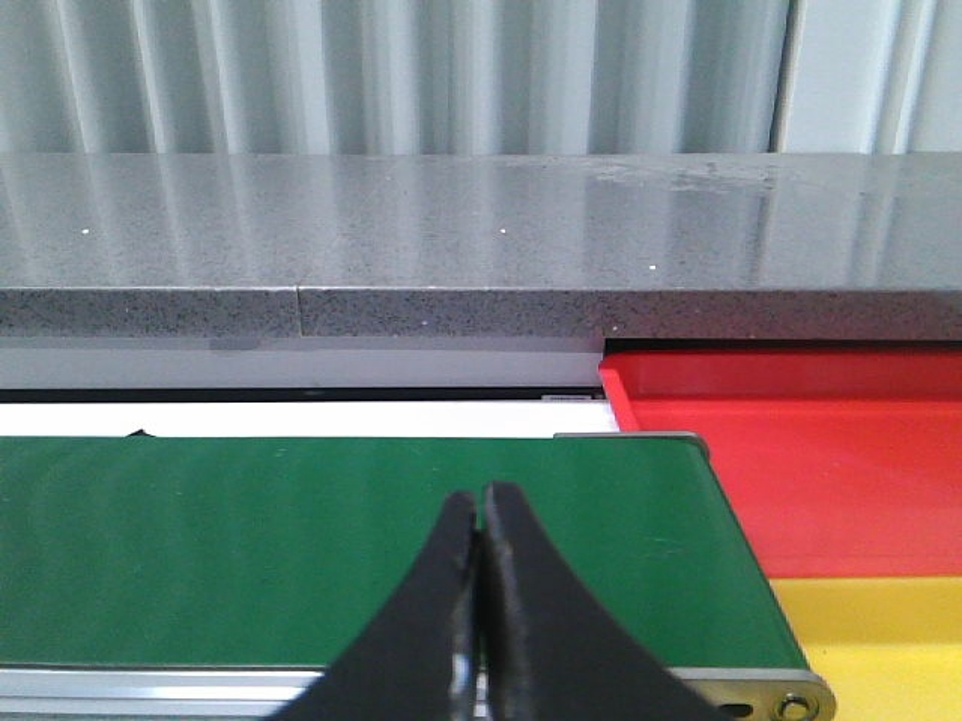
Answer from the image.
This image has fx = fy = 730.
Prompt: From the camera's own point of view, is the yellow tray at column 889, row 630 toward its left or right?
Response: right

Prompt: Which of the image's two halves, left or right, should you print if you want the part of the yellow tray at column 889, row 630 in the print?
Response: right

